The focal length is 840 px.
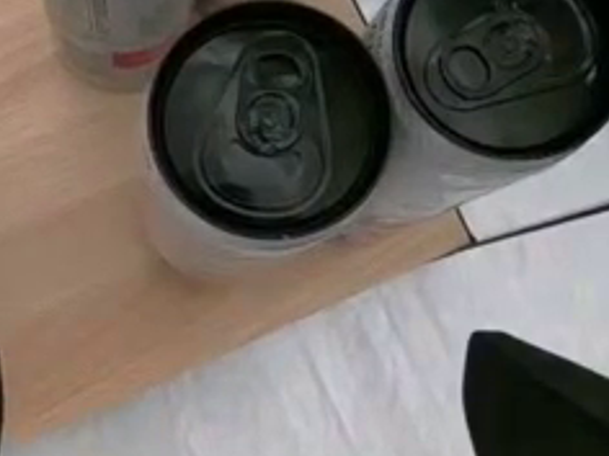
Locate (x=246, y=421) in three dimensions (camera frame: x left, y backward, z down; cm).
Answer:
(2.7, -36.8, 8.6)

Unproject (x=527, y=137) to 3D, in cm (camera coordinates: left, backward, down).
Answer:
(-4.7, -19.4, -2.0)

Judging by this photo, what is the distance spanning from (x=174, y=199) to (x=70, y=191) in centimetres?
15.9

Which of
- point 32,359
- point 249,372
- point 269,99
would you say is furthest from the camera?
point 249,372

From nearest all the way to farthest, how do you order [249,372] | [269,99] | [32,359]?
[269,99], [32,359], [249,372]

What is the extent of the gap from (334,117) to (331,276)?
155 millimetres

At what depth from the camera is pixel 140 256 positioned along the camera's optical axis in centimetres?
32.4

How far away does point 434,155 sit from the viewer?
19.8cm

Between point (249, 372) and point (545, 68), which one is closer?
point (545, 68)

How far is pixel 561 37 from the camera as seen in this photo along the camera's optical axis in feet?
0.647

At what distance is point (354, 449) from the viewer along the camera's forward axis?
0.375 m

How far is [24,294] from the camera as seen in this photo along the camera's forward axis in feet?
1.028

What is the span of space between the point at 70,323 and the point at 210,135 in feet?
0.531

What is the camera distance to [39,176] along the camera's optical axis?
322 mm

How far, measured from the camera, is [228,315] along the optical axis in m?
0.325

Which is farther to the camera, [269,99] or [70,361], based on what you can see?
[70,361]

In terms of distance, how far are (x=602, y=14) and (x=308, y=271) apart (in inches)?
6.42

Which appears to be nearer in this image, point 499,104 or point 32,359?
point 499,104

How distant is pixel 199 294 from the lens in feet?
1.065

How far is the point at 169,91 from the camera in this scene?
180 millimetres

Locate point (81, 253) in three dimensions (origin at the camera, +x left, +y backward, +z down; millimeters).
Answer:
(88, -320, 10)

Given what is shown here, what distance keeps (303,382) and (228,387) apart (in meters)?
0.033

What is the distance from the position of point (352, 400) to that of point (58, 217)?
0.154m
